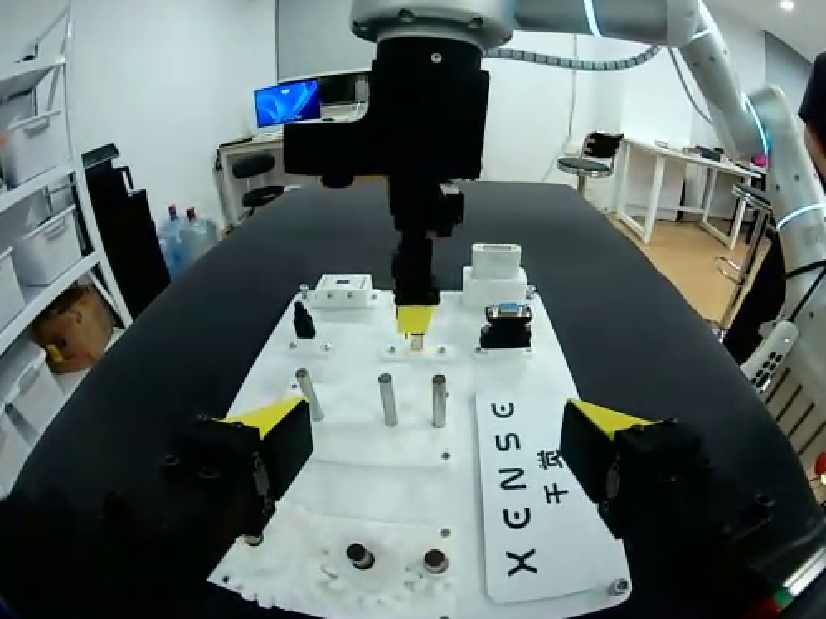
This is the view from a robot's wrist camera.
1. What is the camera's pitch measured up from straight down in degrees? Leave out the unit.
56
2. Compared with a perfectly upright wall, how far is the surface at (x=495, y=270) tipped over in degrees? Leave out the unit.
9
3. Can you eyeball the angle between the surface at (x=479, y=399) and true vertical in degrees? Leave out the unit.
87
